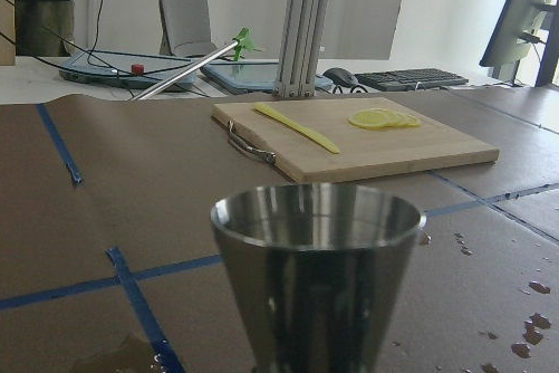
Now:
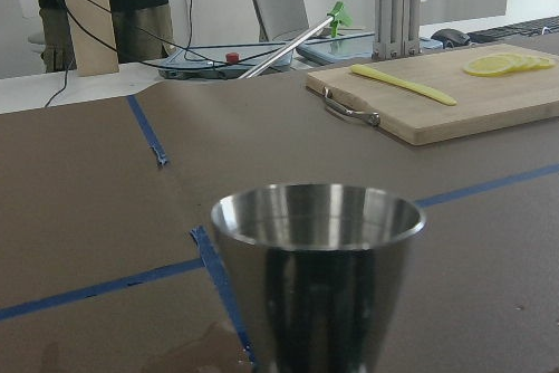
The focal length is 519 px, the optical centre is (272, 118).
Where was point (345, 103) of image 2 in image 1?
[247, 139]
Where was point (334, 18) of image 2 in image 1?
[238, 43]
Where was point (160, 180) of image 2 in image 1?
[75, 198]
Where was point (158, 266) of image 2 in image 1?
[79, 281]
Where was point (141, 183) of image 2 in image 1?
[57, 200]
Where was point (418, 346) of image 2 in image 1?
hidden
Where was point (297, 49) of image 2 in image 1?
[201, 69]
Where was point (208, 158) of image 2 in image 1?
[120, 180]
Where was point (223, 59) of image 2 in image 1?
[128, 69]
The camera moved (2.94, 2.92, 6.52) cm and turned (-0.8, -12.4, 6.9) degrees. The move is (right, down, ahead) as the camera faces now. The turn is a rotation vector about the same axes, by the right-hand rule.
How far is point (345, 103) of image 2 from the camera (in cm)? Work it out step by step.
In image 1: (247, 139)
Lens distortion: small
Corrected for the turn = (247, 139) rotated by (0.8, 12.4, -6.9) degrees = (362, 128)
Disparity in y = 128 − 103 = 25 px
Pixels from centre = 128 − 118 = 10 px
Depth = (focal length × move down − pixels from centre × move ahead) / disparity = (519 × 2.92 − 10 × 6.52) / 25 = (1515.48 − 65.2) / 25 = 1450.28 / 25 = 58.0 cm
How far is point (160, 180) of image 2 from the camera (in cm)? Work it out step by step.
In image 1: (75, 198)
Lens distortion: small
Corrected for the turn = (75, 198) rotated by (0.8, 12.4, -6.9) degrees = (205, 202)
Disparity in x = 205 − 160 = 45 px
Pixels from centre = 205 − 272 = -67 px
Depth = (focal length × move right − pixels from centre × move ahead) / disparity = (519 × 2.94 − (-67) × 6.52) / 45 = (1525.86 − (-436.84)) / 45 = 1962.7 / 45 = 43.6 cm
